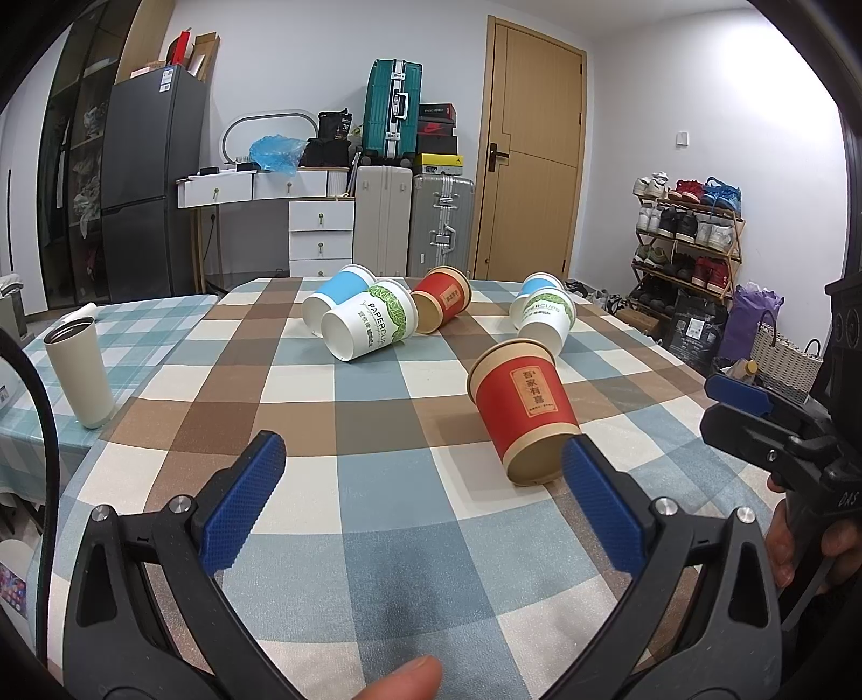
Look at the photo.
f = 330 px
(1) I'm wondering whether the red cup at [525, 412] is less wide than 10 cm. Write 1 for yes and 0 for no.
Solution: 1
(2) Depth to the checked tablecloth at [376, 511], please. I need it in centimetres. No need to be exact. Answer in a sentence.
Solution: Looking through the camera, the checked tablecloth at [376, 511] is about 18 cm away.
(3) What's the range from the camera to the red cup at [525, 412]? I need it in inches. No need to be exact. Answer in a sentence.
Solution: The red cup at [525, 412] lies at roughly 8 in from the camera.
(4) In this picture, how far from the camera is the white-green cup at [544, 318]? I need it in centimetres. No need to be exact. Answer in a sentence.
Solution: The white-green cup at [544, 318] has a depth from the camera of 35 cm.
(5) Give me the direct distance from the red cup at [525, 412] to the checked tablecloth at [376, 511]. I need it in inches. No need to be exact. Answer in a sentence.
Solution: The red cup at [525, 412] and the checked tablecloth at [376, 511] sit about 4 in from each other.
